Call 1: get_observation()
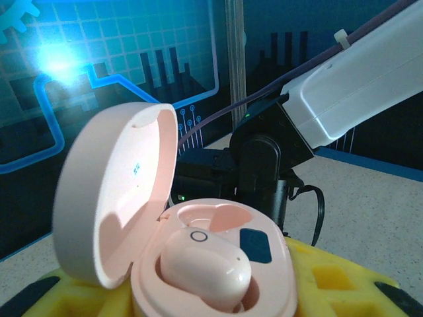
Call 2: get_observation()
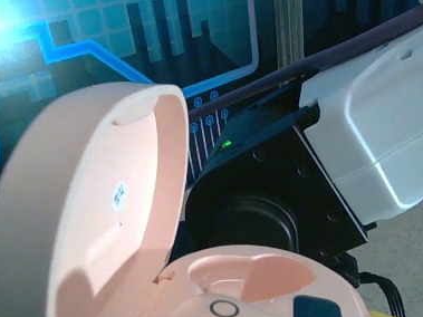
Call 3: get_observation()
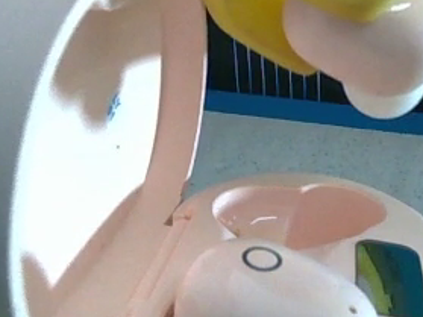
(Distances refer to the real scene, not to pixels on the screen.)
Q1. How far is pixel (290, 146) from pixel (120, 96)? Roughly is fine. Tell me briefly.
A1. 558 mm or so.

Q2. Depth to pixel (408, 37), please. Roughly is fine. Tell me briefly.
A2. Estimated at 65 mm.

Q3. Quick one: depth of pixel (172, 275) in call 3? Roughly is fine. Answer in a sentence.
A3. It's about 71 mm away.

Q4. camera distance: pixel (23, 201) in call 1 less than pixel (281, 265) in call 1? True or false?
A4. False

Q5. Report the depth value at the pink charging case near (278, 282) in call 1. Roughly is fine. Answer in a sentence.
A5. The camera is 56 mm from the pink charging case near (278, 282) in call 1.

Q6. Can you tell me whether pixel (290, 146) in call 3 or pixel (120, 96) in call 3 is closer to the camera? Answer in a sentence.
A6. It's pixel (120, 96) in call 3.

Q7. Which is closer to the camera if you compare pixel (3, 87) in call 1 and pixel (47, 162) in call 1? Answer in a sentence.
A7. The nearer one is pixel (3, 87) in call 1.

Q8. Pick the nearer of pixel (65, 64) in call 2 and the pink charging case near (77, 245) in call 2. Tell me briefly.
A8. Should be the pink charging case near (77, 245) in call 2.

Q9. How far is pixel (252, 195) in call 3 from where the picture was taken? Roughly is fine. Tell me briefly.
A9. 87 mm from the camera.

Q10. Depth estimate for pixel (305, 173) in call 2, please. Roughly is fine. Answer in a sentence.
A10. It's roughly 158 mm from the lens.

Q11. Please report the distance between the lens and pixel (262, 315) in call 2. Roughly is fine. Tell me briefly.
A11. Roughly 59 mm from the viewpoint.

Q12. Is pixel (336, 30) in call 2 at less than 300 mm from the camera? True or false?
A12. False

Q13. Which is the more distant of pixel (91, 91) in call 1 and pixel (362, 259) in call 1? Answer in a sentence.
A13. Pixel (91, 91) in call 1 is the more distant one.

